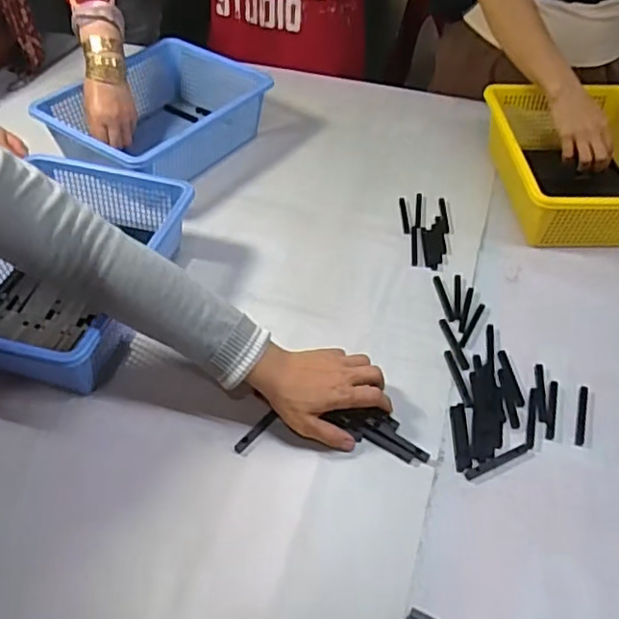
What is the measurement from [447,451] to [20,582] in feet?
1.40

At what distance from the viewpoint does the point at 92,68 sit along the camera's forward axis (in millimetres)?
943

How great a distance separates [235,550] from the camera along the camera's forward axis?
55.8 centimetres

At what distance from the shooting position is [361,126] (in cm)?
108.1

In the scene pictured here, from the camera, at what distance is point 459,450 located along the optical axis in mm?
635

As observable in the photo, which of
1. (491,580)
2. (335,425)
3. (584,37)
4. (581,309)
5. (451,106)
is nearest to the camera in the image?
(491,580)

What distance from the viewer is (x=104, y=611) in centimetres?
52.4

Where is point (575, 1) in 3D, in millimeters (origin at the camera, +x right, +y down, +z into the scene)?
(438, -507, 993)

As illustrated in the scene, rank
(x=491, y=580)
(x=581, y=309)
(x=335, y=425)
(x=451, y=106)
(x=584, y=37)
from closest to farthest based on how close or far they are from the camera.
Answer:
(x=491, y=580), (x=335, y=425), (x=581, y=309), (x=584, y=37), (x=451, y=106)

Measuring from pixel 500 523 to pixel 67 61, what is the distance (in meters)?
1.19

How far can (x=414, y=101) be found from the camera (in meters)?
1.15

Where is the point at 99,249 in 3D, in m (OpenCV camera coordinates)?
(-0.196, -0.056, 0.564)

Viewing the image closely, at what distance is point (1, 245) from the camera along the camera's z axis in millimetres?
551

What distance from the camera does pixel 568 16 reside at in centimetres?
100.7

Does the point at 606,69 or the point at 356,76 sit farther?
the point at 356,76

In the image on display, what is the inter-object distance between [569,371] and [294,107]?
2.286 feet

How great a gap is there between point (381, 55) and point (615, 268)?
0.65 metres

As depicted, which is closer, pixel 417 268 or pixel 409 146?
pixel 417 268

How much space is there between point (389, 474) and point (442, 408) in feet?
0.34

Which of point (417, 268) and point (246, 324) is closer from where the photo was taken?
point (246, 324)

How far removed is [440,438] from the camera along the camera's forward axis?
64.7cm

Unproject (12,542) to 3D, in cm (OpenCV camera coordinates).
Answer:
(-27.7, 21.8, 56.3)

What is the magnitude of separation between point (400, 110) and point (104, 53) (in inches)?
20.60
